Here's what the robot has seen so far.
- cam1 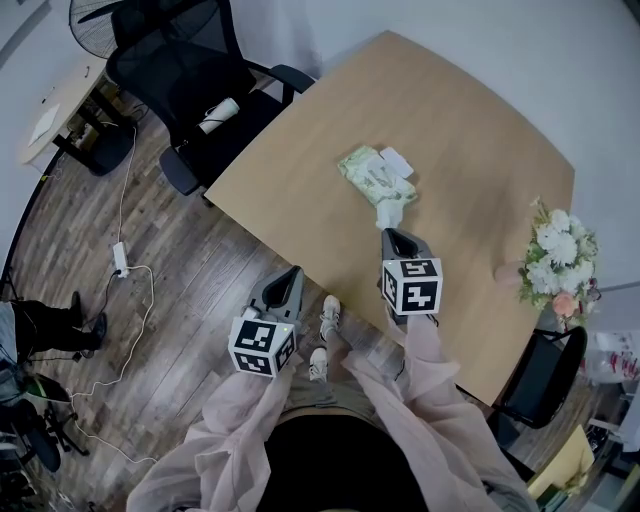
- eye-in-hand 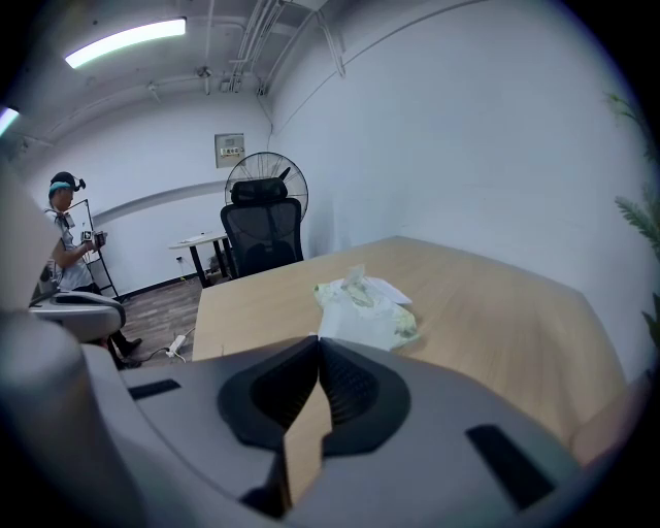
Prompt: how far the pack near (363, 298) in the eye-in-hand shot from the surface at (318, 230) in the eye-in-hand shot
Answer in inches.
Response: 58.7 in

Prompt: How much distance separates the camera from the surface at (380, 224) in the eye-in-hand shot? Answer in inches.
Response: 39.4 in

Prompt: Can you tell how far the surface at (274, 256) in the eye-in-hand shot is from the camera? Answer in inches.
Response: 39.7 in

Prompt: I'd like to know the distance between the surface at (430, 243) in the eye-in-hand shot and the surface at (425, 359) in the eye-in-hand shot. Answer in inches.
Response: 27.4 in

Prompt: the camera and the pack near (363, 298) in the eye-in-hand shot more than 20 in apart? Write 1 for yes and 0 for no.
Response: 0

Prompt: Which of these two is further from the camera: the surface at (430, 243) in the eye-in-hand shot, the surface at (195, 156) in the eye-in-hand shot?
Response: the surface at (195, 156) in the eye-in-hand shot

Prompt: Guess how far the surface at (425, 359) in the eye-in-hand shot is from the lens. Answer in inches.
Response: 7.4 in

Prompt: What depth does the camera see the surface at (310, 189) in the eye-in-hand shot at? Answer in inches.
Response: 62.4 in

